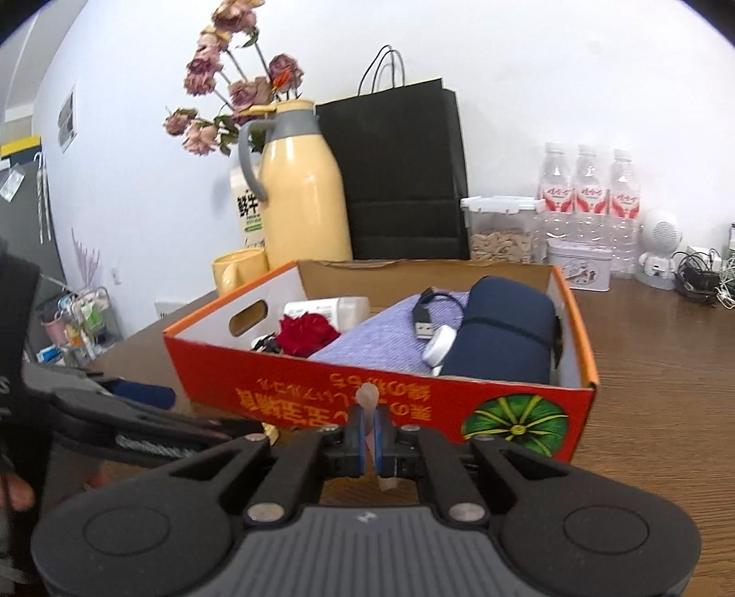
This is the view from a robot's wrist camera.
Which is further off, the tin at (579, 264) or the navy pouch at (500, 335)? Reply in plain English.

Between the tin at (579, 264) and the navy pouch at (500, 335), the one lying at greater depth is the tin.

Which is further off, the spot at (374, 233) or the thin pale translucent strip at (367, 396)? Reply in plain English.

Between the spot at (374, 233) and the thin pale translucent strip at (367, 396), the one lying at greater depth is the spot at (374, 233).

Which is further off, the spot at (394, 49) or the spot at (159, 425)? Reply in plain English.

Between the spot at (394, 49) and the spot at (159, 425), the one lying at greater depth is the spot at (394, 49).

Which is further off, the black paper bag at (399, 169) or the spot at (347, 470)? Reply in plain English.

Between the black paper bag at (399, 169) and the spot at (347, 470), the one lying at greater depth is the black paper bag at (399, 169).

Which is further off, the spot at (531, 403) or the spot at (223, 121)? Reply in plain English.

Between the spot at (531, 403) and the spot at (223, 121), the one lying at greater depth is the spot at (223, 121).

What's the depth to the spot at (608, 339) (inches)? Reply in plain English.

The depth of the spot at (608, 339) is 12.2 in.

